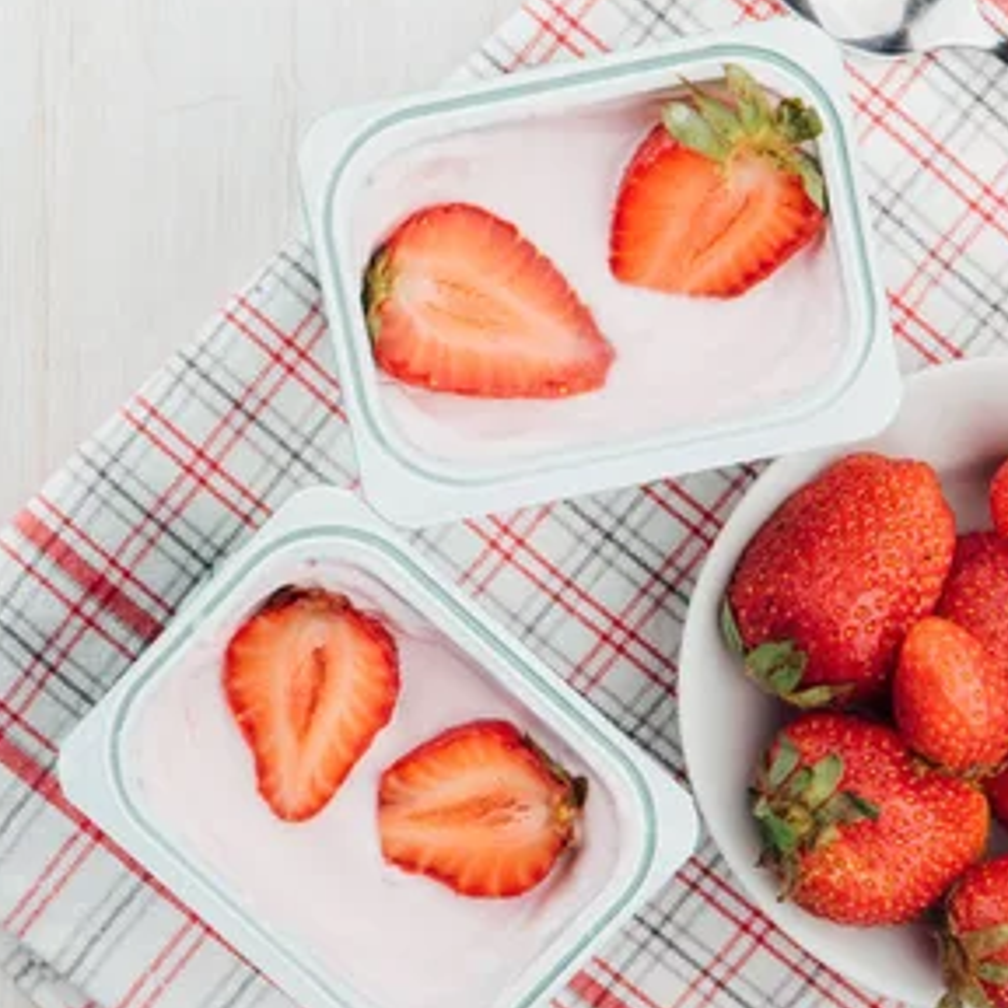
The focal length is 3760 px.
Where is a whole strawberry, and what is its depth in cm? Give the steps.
Pixel: (841, 579)
Edges: (764, 687), (922, 463)
Size in pixels = √((922 - 764)² + (687 - 463)²) = 274 px
Physical size ≈ 4.7 cm
Depth = focal length · physical size / size in pixels = 3760 · 4.7 / 274 = 64.5 cm
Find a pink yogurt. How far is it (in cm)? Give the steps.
Pixel: (344, 845)
Edges: (159, 680), (544, 953)
Size in pixels = √((544 - 159)² + (953 - 680)²) = 472 px
Physical size ≈ 8.0 cm
Depth = focal length · physical size / size in pixels = 3760 · 8.0 / 472 = 63.7 cm
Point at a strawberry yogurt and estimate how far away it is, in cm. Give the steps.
Pixel: (635, 320)
Edges: (351, 180), (810, 390)
Size in pixels = √((810 - 351)² + (390 - 180)²) = 505 px
Physical size ≈ 8.4 cm
Depth = focal length · physical size / size in pixels = 3760 · 8.4 / 505 = 62.5 cm
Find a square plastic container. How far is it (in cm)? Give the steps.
Pixel: (327, 862)
Edges: (159, 645), (572, 967)
Size in pixels = √((572 - 159)² + (967 - 645)²) = 524 px
Physical size ≈ 8.8 cm
Depth = focal length · physical size / size in pixels = 3760 · 8.8 / 524 = 63.1 cm
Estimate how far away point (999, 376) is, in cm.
66.4
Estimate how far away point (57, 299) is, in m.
0.707
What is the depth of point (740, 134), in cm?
61.7
